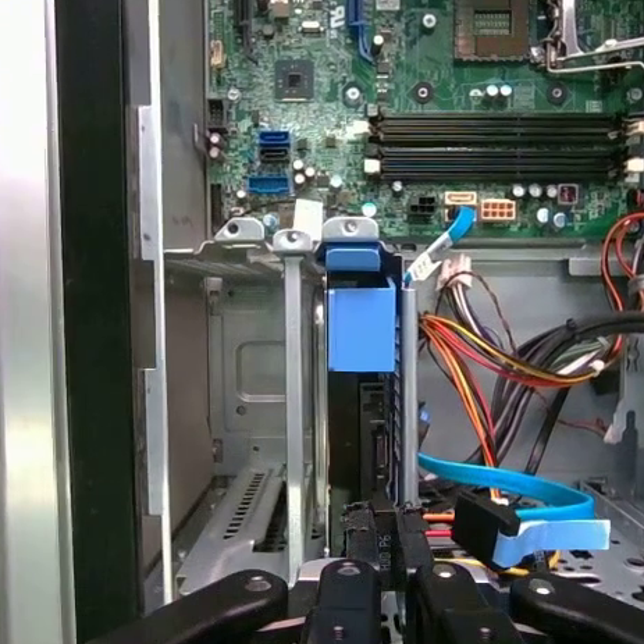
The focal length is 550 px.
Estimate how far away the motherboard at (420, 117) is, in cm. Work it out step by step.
True size ≈ 23.5 cm
Opposite edges: (209, 117), (641, 117)
Size in the image = 641 - 209 = 432 px
Depth = focal length × true size / size in the image = 550 × 23.5 / 432 = 29.9 cm
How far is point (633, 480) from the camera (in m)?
0.326
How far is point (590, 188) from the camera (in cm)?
30.8
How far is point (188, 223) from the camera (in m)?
0.272
